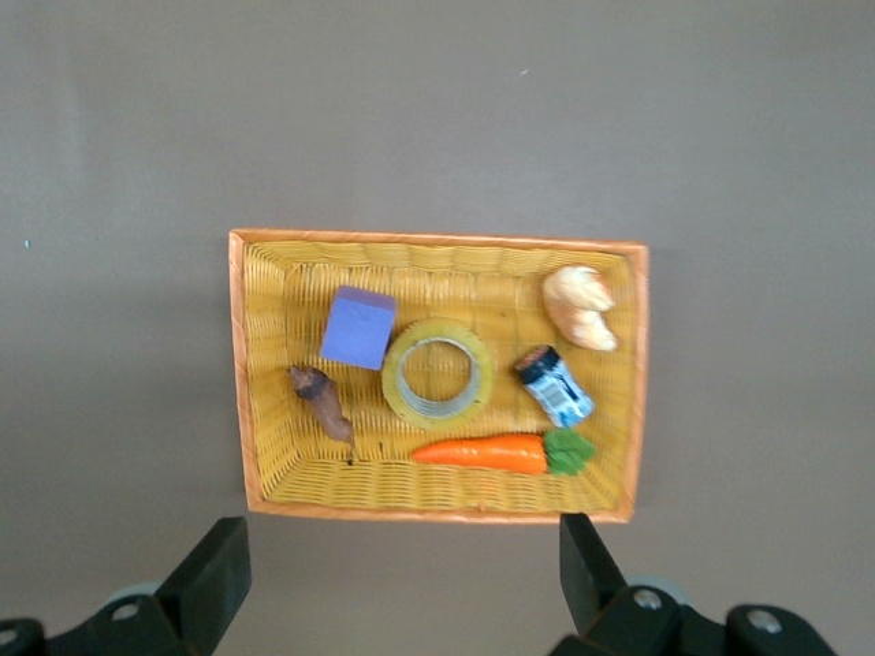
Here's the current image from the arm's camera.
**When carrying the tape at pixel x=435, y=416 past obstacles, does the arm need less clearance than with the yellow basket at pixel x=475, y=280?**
yes

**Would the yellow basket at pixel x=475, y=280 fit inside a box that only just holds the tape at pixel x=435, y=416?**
no

